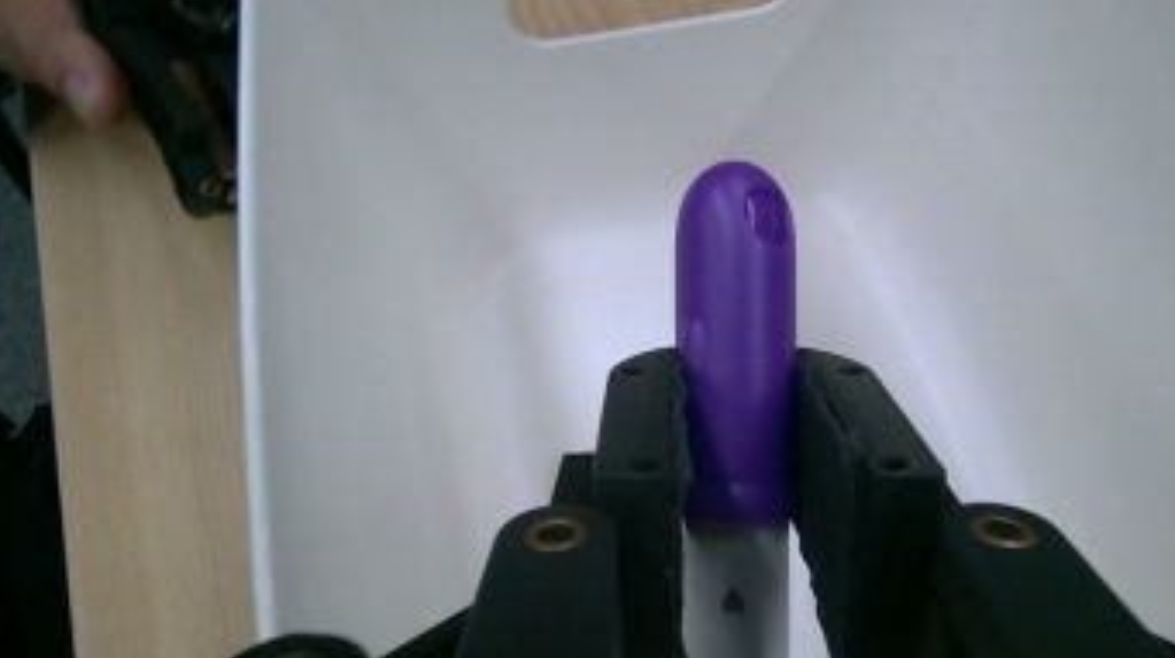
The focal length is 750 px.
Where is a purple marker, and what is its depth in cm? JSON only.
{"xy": [732, 232], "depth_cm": 9.9}
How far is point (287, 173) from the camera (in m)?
0.131
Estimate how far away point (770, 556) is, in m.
0.094
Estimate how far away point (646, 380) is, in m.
0.093
